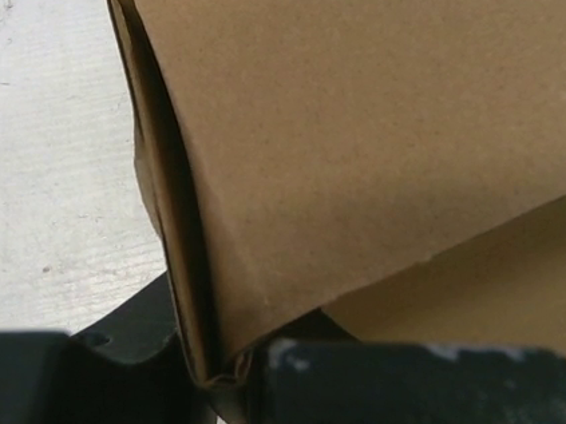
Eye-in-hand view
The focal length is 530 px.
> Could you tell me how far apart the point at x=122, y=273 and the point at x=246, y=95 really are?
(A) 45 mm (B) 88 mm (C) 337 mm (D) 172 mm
D
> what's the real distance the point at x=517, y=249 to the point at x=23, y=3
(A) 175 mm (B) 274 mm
B
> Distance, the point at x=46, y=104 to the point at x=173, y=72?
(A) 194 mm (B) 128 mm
A
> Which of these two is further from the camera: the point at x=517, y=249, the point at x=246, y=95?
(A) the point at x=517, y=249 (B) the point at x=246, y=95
A
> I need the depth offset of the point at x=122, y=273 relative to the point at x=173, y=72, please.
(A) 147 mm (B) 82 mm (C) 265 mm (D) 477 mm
A
